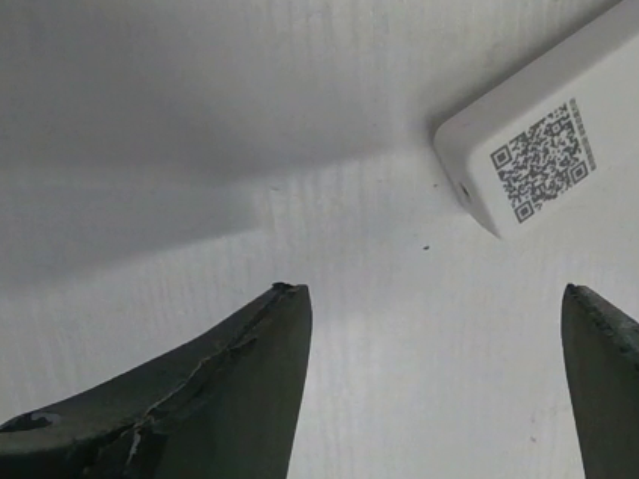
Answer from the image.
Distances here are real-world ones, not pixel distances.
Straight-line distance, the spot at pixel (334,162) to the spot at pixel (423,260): 0.045 m.
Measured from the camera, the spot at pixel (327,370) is 0.205 m away.
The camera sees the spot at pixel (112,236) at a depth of 0.165 m.
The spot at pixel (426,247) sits 0.196 m from the camera.
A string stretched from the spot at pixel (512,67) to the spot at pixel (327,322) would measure 0.091 m.
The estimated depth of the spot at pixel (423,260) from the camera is 0.198 m.
